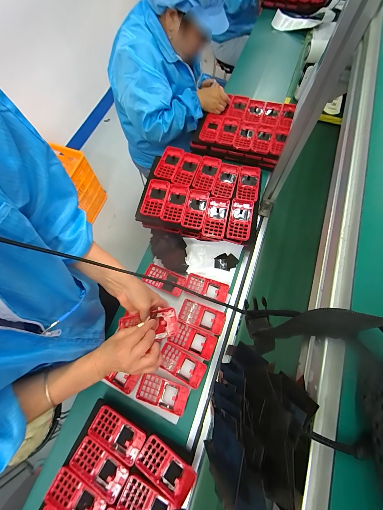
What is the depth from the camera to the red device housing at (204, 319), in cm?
59.9
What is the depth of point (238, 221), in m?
0.63
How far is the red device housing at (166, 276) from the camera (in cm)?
64.1
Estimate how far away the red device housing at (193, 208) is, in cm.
63.8
